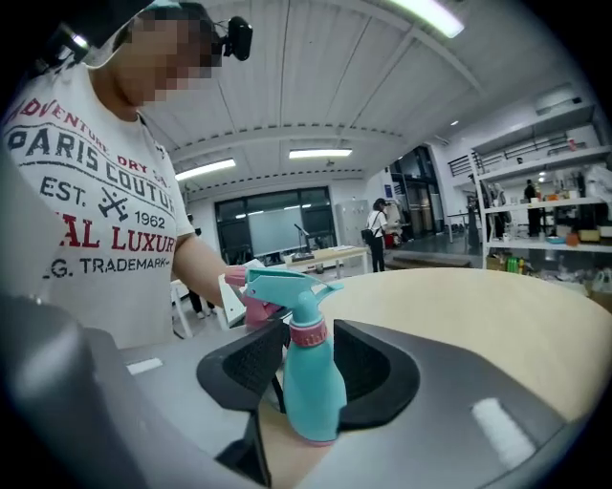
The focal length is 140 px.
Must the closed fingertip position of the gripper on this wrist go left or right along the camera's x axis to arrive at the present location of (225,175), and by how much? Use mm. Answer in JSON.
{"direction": "left", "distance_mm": 1952}

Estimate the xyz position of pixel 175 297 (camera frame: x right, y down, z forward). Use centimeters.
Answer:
(-168.9, 62.7, 143.1)

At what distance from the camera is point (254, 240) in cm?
407.7

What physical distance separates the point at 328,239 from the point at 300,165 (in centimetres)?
224.3

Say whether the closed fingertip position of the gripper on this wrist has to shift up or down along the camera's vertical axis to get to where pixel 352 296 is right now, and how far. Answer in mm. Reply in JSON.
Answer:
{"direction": "down", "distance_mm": 113}

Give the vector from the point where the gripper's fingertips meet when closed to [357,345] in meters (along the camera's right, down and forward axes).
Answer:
(0.034, 0.000, -0.038)

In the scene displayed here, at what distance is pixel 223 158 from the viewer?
2.346m

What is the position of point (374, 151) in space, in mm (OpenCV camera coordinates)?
(1615, -2336, 2894)

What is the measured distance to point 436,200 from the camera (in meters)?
4.577

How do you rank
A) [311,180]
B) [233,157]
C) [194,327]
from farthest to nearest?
[311,180] → [233,157] → [194,327]

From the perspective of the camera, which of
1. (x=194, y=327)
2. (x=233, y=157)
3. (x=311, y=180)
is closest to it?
(x=194, y=327)

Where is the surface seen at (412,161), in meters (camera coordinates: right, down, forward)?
(4.232, -3.487, 4.512)

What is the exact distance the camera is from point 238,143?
1.848m

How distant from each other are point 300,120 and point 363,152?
1.852 m

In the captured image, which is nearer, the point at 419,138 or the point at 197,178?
the point at 419,138

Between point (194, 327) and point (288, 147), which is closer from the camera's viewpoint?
point (194, 327)

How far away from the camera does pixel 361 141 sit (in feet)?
8.248

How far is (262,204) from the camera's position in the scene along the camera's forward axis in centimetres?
405.7

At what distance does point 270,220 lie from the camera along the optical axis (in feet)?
13.510

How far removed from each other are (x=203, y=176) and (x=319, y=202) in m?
3.227

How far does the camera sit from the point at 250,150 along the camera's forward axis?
234.9 cm

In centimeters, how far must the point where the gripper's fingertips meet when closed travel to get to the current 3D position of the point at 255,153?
325.1

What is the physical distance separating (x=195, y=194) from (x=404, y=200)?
6.730 m

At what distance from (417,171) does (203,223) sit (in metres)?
7.814

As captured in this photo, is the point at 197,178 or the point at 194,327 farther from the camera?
the point at 197,178

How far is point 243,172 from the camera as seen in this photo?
309.5 cm

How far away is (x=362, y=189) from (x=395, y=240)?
1.878 meters
